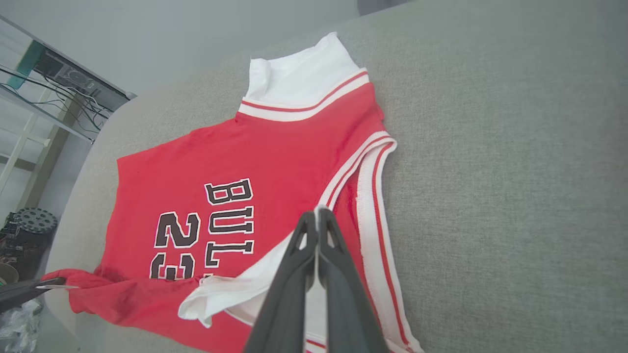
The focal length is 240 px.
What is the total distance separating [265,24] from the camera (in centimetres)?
56.5

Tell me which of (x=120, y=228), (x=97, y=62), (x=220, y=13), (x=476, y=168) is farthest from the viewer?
(x=97, y=62)

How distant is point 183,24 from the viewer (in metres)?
0.587

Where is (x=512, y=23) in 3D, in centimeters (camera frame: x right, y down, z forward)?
(16.2, -14.2, 18.8)

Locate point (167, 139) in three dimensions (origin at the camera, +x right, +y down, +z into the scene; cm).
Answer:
(-22.7, -8.7, 36.9)

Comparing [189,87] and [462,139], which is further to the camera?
[189,87]

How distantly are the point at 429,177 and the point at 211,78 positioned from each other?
1.219ft

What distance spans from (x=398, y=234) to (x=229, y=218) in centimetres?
16.2

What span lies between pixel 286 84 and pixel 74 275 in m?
0.348

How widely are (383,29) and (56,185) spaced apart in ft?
7.230

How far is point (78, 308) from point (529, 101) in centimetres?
50.1

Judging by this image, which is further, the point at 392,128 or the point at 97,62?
the point at 97,62

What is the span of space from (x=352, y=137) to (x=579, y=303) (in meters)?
0.173

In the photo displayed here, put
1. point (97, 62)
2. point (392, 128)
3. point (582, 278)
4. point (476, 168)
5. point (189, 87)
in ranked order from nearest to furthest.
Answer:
point (582, 278) → point (476, 168) → point (392, 128) → point (189, 87) → point (97, 62)

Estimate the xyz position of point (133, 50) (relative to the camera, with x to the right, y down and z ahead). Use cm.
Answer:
(-51.7, -41.8, 67.1)

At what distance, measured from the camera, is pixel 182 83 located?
43.0 centimetres

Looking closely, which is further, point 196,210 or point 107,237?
point 107,237

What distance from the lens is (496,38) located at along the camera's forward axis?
189 mm

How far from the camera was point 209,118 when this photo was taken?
33.6 cm

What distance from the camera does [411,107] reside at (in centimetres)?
19.8

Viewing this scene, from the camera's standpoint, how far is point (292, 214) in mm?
209

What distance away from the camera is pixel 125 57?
69.6 centimetres

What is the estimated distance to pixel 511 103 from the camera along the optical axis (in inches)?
6.47
